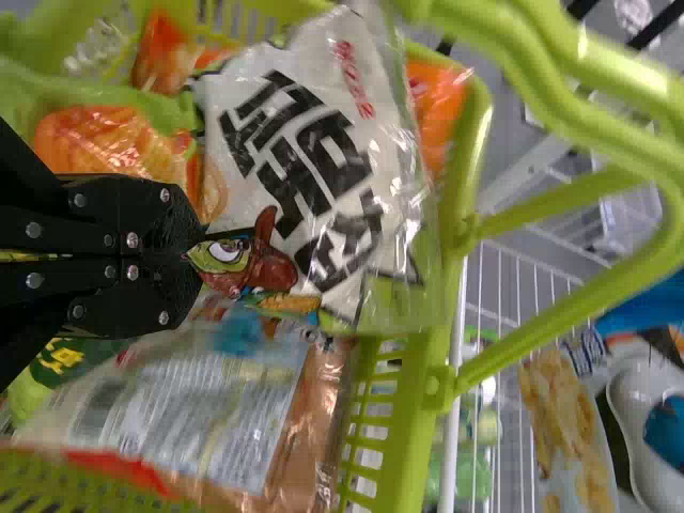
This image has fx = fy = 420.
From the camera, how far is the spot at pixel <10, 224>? 9 centimetres.
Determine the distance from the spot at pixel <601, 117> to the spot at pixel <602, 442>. 31 centimetres.
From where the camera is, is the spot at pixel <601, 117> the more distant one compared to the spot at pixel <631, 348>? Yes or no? No.
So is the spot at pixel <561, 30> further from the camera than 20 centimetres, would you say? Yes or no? No.
